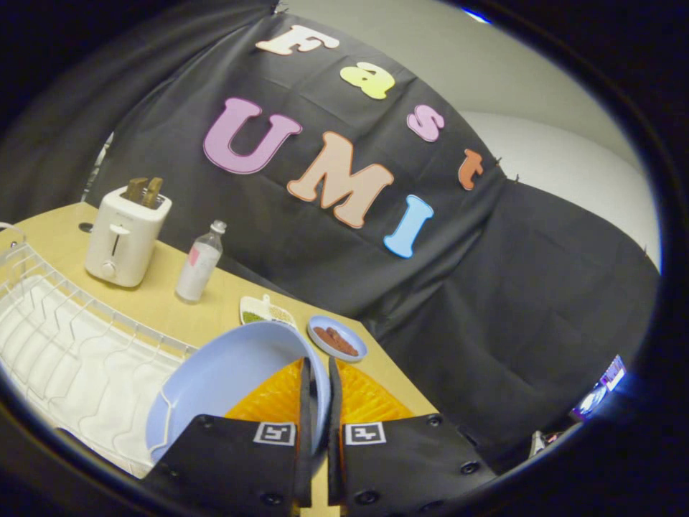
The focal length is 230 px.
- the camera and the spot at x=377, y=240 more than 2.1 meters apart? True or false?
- False.
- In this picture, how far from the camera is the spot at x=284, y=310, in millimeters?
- 663 millimeters.
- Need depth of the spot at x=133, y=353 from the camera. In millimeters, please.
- 210 millimeters.
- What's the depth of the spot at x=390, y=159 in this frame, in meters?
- 0.953 meters.
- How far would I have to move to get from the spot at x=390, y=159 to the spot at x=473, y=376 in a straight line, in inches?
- 50.5 inches.
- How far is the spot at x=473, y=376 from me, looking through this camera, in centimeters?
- 94.2 centimeters.
